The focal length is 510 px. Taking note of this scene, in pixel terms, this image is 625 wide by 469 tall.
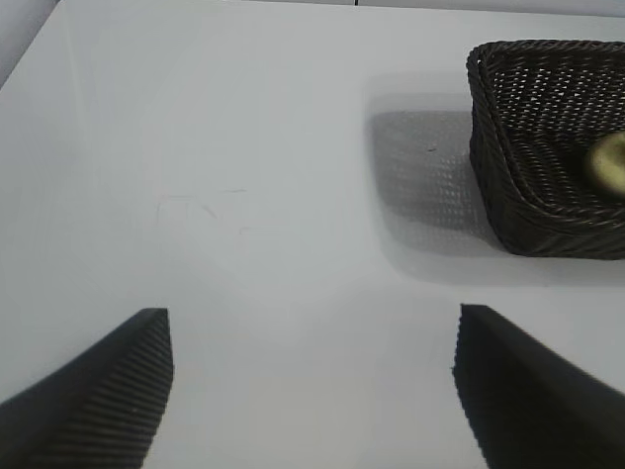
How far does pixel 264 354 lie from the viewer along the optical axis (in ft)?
1.194

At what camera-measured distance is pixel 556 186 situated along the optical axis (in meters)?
0.454

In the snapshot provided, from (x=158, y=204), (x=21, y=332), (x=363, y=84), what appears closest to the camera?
(x=21, y=332)

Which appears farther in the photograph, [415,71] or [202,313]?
[415,71]

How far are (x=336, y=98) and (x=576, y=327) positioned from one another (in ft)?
1.041

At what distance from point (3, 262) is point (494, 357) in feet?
1.314

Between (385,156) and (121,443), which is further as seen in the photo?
(385,156)

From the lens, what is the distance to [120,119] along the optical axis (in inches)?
19.89

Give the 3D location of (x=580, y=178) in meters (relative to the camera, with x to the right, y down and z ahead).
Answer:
(0.243, -0.051, 0.461)

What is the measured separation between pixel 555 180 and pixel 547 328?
145mm

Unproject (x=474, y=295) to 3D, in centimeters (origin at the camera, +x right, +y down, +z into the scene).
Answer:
(12.7, 4.8, 40.1)

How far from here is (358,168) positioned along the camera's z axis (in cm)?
48.1

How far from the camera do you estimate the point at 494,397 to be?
105 millimetres

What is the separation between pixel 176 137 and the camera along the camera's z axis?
495 mm

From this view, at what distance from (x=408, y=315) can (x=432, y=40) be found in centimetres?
38.3

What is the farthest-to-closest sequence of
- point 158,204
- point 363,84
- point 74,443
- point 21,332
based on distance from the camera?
1. point 363,84
2. point 158,204
3. point 21,332
4. point 74,443

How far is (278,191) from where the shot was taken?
0.458 meters

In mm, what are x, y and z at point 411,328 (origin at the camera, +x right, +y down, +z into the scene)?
(74, 70, 382)

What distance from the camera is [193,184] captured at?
45.8cm

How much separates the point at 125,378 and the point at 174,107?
46.6 centimetres

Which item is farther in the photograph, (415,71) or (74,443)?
(415,71)

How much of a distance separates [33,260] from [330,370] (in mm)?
243

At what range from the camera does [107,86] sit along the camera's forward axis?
535 millimetres
